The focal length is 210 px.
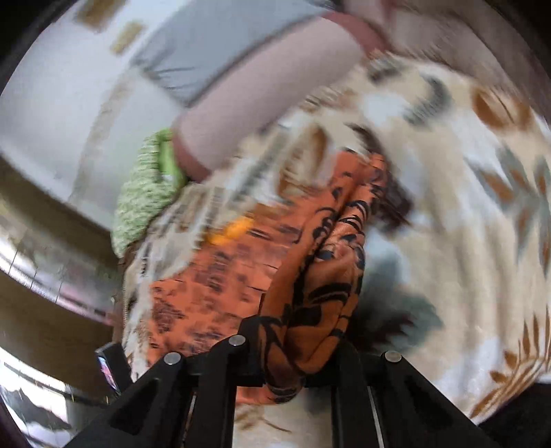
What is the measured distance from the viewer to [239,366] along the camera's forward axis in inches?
2.81

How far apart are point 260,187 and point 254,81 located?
1.120 ft

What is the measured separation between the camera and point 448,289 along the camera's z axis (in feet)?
0.45

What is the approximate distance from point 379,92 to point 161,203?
0.68 metres

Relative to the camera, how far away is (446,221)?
0.496ft

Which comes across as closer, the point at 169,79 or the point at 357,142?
the point at 357,142

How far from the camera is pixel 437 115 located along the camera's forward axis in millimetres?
205

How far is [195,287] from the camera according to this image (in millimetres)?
333

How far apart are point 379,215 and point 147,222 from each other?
0.73 metres

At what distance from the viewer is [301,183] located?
13.30 inches

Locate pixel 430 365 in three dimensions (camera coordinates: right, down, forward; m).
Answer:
(0.127, 0.103, 0.121)

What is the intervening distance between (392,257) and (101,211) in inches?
60.66

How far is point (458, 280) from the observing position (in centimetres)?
13.1

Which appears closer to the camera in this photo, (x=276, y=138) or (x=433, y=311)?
(x=433, y=311)

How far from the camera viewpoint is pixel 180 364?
0.213ft

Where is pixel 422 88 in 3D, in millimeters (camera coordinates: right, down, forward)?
(257, -278, 240)

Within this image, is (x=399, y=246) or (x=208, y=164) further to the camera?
(x=208, y=164)

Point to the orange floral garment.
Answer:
(310, 283)
